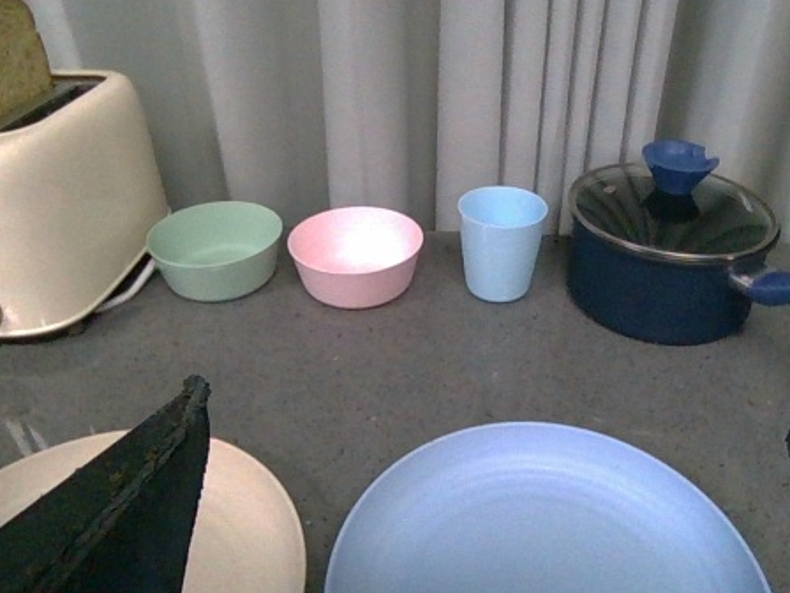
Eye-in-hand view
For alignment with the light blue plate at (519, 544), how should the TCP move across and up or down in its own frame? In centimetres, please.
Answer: right by 3.9 centimetres, down by 27.4 centimetres
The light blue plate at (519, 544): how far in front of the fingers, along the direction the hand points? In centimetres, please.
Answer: 18.8 centimetres
